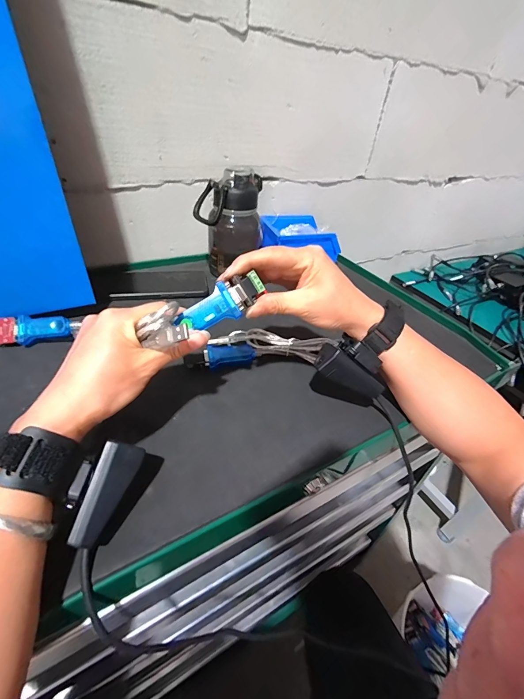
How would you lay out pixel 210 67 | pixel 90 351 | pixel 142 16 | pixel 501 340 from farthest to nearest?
pixel 501 340 → pixel 210 67 → pixel 142 16 → pixel 90 351

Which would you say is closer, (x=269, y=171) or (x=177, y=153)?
(x=177, y=153)

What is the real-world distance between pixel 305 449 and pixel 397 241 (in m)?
1.02

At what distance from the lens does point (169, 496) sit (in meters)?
0.27

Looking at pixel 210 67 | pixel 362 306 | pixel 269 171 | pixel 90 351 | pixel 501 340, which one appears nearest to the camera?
pixel 90 351

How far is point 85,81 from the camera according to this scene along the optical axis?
42.2 centimetres

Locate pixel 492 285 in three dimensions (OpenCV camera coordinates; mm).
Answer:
(618, -173, 875)

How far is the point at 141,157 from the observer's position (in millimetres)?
499

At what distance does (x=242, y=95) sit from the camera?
0.52m

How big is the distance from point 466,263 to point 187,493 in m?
1.15

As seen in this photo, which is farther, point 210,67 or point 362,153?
point 362,153

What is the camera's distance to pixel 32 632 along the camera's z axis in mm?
186

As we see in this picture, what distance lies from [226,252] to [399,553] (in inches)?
45.23

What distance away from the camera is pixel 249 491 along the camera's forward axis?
0.28 metres

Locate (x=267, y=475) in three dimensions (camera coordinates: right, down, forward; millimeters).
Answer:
(5, 114, 295)

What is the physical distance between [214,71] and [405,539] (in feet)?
4.53

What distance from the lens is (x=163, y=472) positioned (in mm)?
285

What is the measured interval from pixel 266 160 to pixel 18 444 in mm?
594

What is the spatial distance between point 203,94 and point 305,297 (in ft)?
1.35

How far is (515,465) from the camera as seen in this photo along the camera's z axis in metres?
0.32

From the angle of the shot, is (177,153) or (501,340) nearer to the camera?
(177,153)

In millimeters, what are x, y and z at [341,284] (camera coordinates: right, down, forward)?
(75, -61, 307)

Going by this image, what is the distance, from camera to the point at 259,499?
28.5 cm
